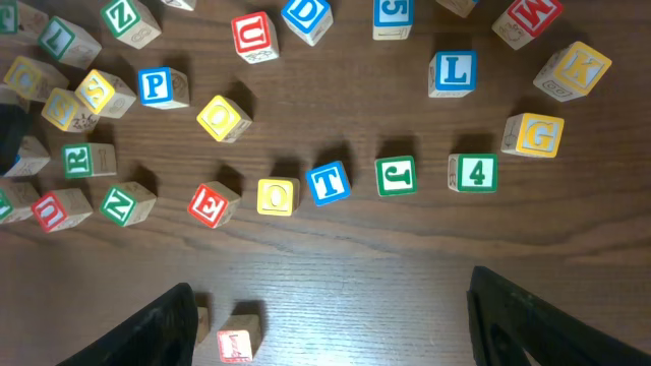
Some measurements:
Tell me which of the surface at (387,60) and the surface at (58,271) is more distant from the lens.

surface at (58,271)

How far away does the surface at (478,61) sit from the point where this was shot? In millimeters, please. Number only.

280

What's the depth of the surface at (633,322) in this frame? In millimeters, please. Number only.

279

